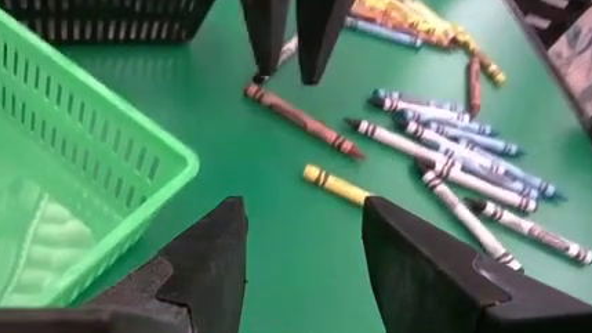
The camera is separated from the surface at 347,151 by 29.7 centimetres.
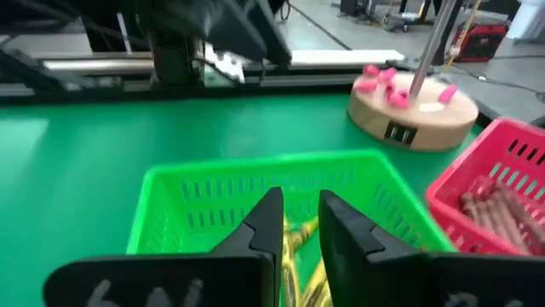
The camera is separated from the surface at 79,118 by 29.7 centimetres.
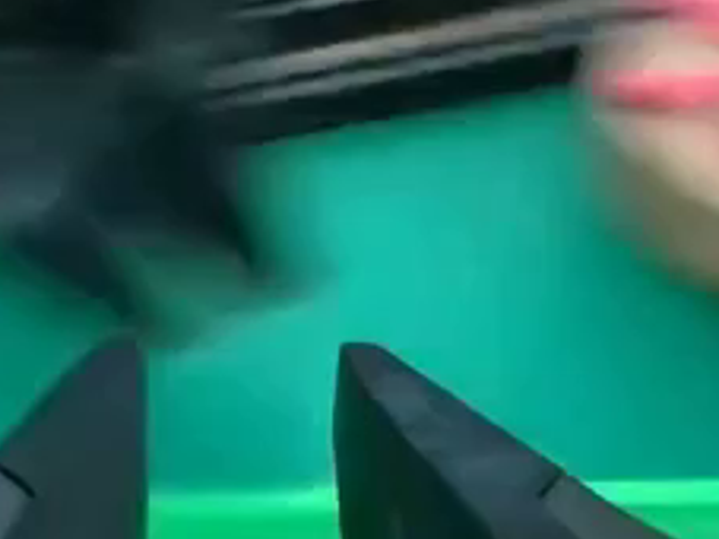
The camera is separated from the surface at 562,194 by 34.8 centimetres.
